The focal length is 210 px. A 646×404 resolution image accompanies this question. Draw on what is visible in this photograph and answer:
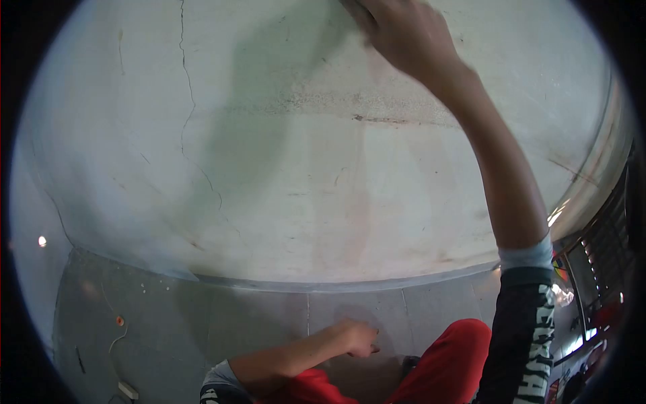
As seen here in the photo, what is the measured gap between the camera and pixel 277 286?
0.74m

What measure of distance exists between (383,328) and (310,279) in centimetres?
35.7

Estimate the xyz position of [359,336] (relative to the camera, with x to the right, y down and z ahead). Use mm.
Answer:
(59, 233, 306)

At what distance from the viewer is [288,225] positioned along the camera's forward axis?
463mm

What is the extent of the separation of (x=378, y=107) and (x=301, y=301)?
732 mm

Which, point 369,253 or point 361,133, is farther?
point 369,253

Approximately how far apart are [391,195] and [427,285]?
634 millimetres

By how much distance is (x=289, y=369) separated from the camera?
0.25 m

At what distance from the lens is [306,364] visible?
0.856ft

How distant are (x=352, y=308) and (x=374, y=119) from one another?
700 millimetres

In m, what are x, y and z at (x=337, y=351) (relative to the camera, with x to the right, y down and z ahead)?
(0.019, 0.244, 0.279)

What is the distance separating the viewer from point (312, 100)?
0.859 feet

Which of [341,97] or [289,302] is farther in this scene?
[289,302]

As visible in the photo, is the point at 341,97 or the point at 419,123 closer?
the point at 341,97

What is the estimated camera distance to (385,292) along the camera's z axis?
0.79 m

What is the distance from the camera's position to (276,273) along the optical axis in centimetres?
65.7

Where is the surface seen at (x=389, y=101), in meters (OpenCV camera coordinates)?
(0.091, -0.148, 0.263)

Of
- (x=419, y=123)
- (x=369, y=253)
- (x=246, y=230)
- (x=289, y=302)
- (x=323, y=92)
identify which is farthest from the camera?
(x=289, y=302)

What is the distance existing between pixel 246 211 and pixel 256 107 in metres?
0.24

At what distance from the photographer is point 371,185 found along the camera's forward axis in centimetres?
38.0

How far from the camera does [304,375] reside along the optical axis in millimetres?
319

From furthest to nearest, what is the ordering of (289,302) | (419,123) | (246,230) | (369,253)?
(289,302), (369,253), (246,230), (419,123)

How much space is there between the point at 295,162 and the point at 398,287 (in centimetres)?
71.7
